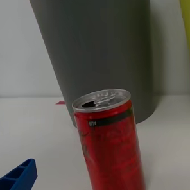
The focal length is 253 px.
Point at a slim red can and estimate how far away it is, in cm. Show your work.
Location: (111, 149)
Edge pixels: (84, 156), (139, 145)
Size in the image = sqrt((139 - 84)^2 + (156 - 145)^2) = 56 px
True size: about 5.0 cm
Distance = focal length * true size / size in the image = 253 * 5.0 / 56 = 22.6 cm
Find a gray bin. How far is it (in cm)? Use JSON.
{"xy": [95, 41], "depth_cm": 35.3}
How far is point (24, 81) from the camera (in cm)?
69.8
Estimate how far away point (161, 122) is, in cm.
40.2
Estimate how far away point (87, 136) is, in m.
0.21
